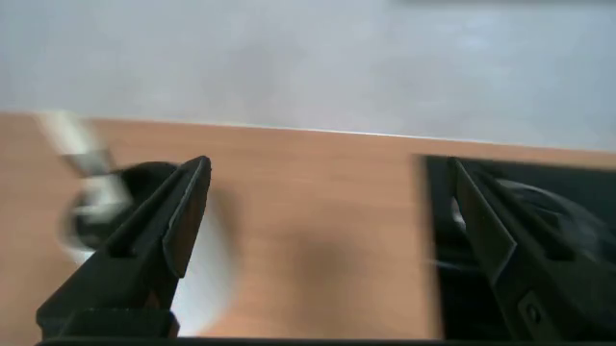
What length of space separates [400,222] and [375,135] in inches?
11.89

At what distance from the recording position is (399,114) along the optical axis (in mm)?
790

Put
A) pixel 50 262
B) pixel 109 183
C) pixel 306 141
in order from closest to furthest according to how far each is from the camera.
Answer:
pixel 109 183
pixel 50 262
pixel 306 141

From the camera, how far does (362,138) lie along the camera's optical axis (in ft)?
2.684

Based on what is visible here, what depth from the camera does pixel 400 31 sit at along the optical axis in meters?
0.668

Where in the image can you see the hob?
(443, 211)

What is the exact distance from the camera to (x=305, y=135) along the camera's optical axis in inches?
32.17

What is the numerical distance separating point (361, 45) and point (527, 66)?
14.08 inches

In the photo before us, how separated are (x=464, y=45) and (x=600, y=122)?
384 mm

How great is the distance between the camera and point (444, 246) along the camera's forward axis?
548 millimetres

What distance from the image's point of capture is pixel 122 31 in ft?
2.527

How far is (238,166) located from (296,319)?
391 millimetres

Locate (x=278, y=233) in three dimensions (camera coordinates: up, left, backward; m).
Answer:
(-0.116, 0.051, -0.582)

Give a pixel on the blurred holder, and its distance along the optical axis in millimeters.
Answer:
[208,269], 426 millimeters

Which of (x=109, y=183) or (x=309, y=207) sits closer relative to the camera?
(x=109, y=183)

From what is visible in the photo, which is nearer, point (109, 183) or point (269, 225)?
point (109, 183)

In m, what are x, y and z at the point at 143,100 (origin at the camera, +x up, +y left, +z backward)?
(0.195, 0.456, -0.887)

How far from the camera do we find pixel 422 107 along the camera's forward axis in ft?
2.521

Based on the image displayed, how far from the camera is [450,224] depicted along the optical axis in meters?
0.586
